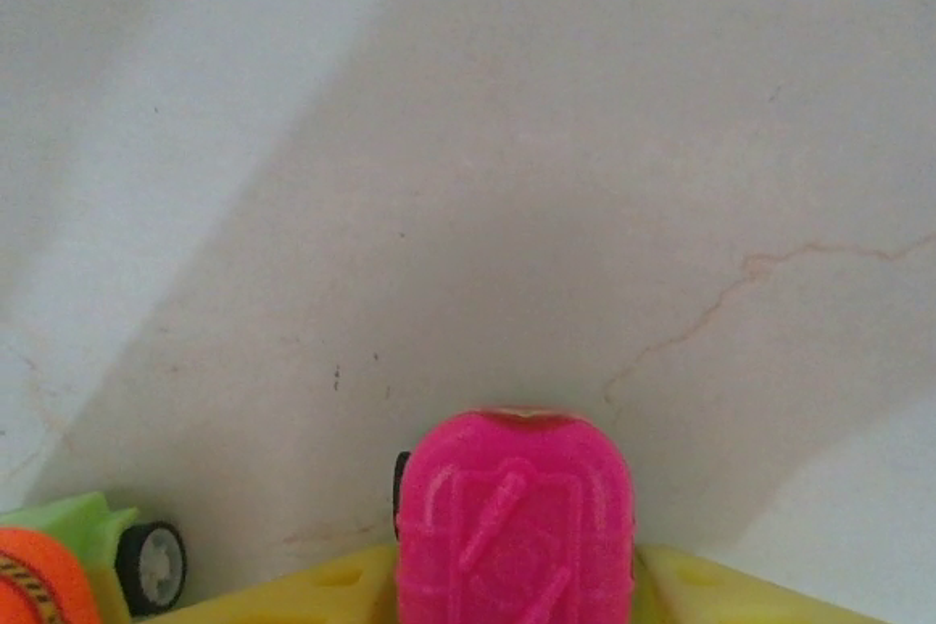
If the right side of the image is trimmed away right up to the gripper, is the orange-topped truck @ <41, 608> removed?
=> No.
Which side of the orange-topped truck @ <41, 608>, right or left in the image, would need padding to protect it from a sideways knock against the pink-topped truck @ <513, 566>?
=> Right.
